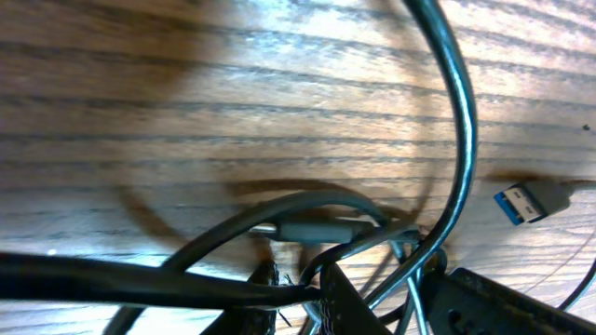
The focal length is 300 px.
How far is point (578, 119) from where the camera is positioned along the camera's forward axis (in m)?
0.110

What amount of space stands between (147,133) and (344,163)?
0.048m

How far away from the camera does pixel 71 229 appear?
2.57 inches

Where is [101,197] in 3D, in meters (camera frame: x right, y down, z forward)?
(-0.042, 0.006, 0.064)

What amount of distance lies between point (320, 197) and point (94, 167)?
0.174 ft

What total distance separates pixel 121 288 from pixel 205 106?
3.6 centimetres

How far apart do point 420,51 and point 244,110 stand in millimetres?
43

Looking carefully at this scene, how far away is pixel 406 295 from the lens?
139 mm

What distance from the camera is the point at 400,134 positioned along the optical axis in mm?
83

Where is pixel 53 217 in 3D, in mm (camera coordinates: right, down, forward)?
(-51, 10, 62)

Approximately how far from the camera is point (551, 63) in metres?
0.089

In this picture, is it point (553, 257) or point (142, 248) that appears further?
point (553, 257)

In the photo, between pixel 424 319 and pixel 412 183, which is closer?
pixel 412 183

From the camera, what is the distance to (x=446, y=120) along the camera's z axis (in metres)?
0.086

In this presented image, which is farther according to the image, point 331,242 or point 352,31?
point 331,242

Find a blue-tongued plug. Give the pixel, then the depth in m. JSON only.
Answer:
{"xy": [521, 202], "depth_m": 0.116}

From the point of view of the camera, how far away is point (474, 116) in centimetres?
8.6

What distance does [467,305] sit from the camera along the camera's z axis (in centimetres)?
11.5
